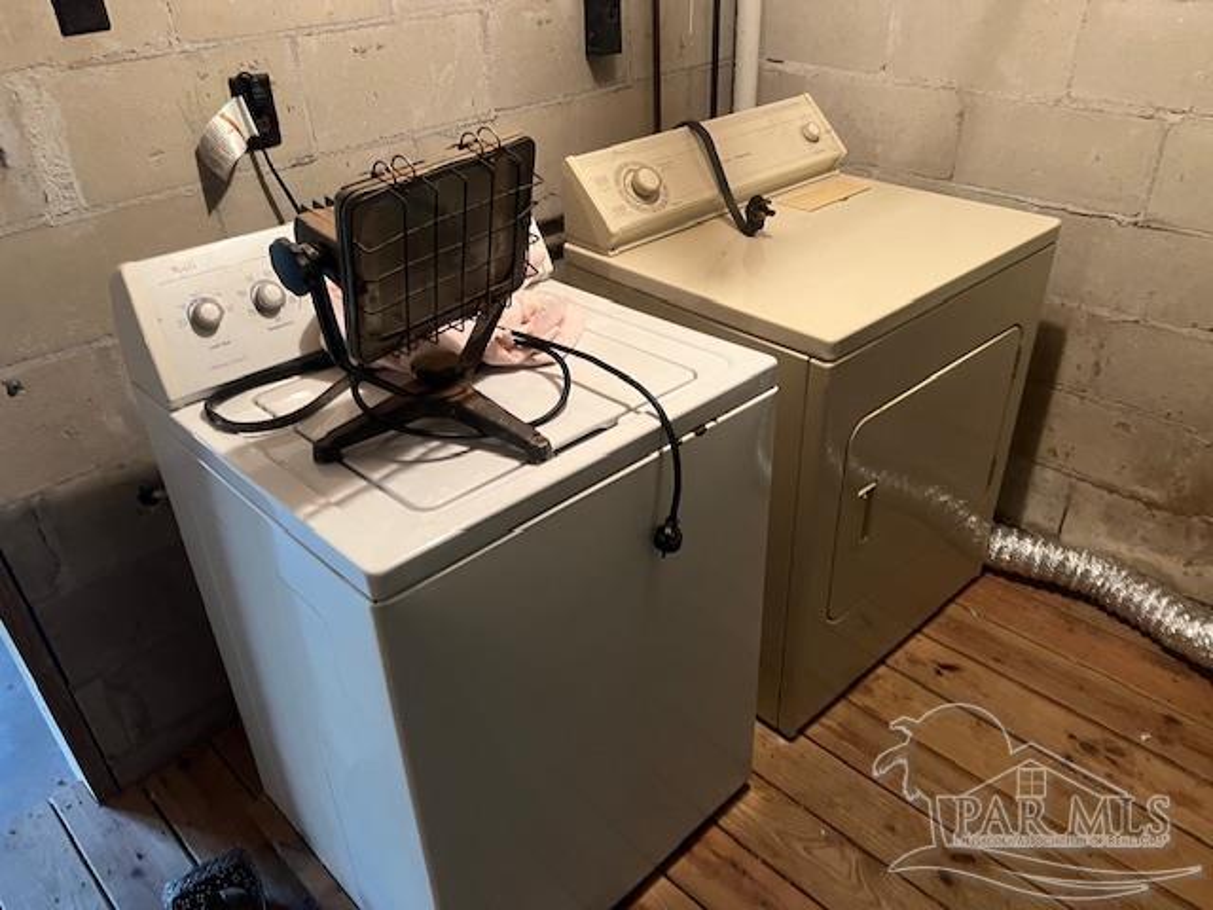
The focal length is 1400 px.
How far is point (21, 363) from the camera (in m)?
2.23
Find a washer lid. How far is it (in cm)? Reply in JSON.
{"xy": [474, 482], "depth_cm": 184.3}
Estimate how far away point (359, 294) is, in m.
1.77
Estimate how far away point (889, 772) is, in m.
2.61
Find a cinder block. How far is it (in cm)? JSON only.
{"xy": [163, 116], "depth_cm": 223.9}
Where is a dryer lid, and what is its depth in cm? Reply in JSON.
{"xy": [831, 262], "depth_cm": 244.7}
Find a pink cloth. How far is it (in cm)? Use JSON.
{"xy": [518, 315], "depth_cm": 217.2}
